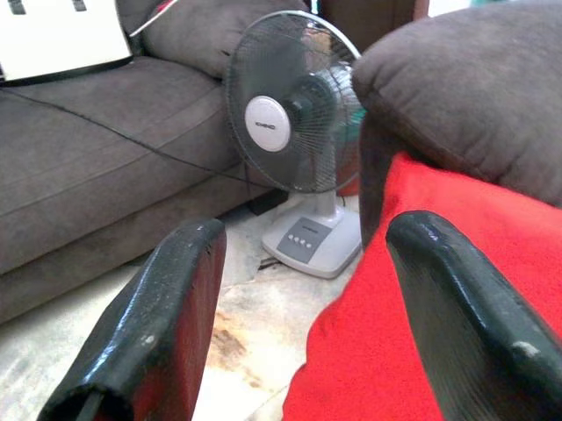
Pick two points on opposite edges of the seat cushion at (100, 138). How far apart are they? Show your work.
Physical span ≈ 32.8 cm
Endpoints: (85, 76), (120, 217)
Span in pixels = √((120 − 85)² + (217 − 76)²) = 145 px
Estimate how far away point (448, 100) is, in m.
0.361
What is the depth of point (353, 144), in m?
0.655
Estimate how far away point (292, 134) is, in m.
0.626
